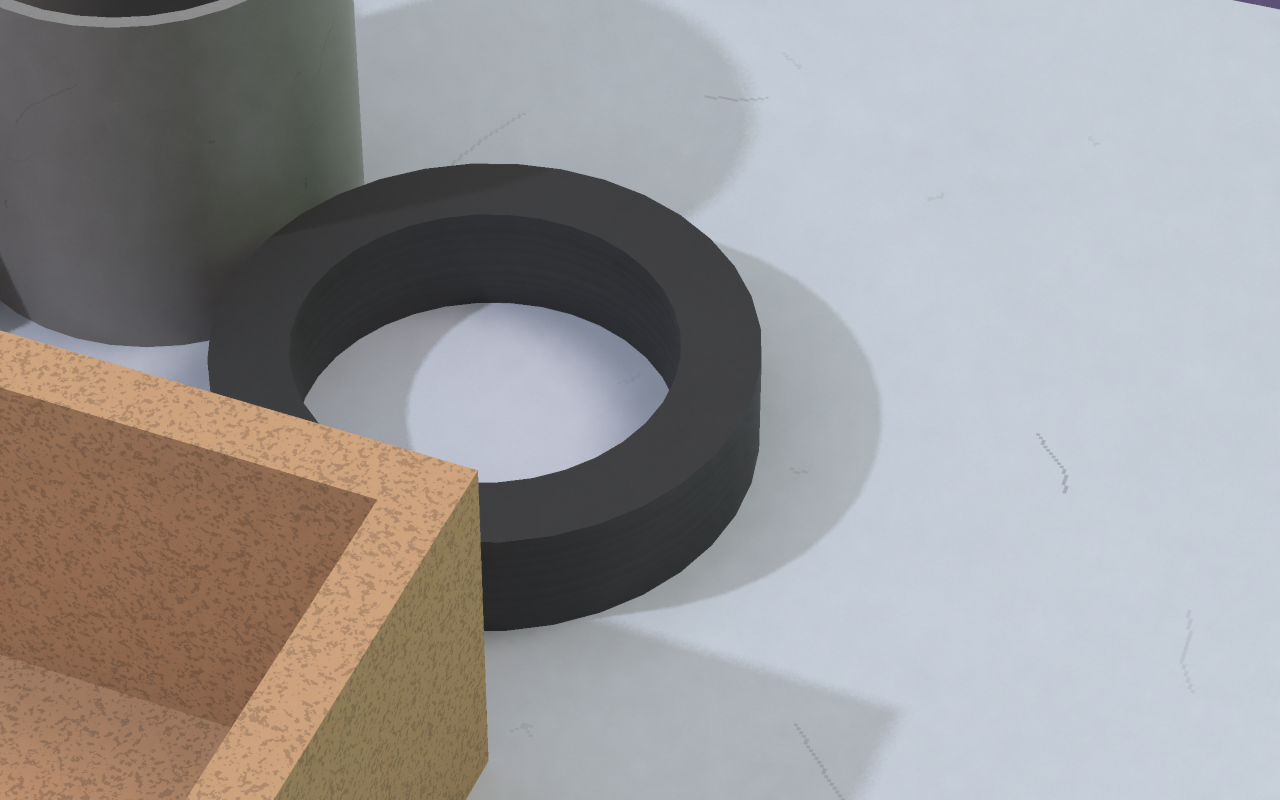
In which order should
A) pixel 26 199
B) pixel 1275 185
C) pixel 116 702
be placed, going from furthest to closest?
pixel 1275 185
pixel 26 199
pixel 116 702

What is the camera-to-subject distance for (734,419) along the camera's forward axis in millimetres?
808

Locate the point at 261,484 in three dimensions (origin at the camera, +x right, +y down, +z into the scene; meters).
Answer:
(-0.065, 0.015, 0.730)

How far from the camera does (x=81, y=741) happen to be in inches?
30.61

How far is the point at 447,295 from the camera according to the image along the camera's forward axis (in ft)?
2.836

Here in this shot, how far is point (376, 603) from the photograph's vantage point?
0.703m

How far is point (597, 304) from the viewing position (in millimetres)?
859

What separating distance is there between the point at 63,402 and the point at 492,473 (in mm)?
119

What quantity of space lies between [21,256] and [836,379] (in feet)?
0.542

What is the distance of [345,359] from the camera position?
0.855 m

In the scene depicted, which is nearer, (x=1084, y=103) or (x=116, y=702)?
(x=116, y=702)

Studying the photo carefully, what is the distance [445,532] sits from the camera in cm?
71.8

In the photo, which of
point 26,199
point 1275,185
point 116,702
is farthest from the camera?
point 1275,185

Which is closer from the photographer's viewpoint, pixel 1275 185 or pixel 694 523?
pixel 694 523

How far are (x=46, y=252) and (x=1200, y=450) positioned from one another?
0.232 meters

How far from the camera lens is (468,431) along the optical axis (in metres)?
0.840

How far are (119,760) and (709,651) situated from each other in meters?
0.112

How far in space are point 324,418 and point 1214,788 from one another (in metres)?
0.193

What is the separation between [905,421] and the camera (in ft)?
2.764

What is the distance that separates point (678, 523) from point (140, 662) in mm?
105

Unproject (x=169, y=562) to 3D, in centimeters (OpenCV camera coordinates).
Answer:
(-8.4, 2.9, 75.5)

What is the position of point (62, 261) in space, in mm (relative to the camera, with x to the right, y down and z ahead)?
(-115, -28, 846)
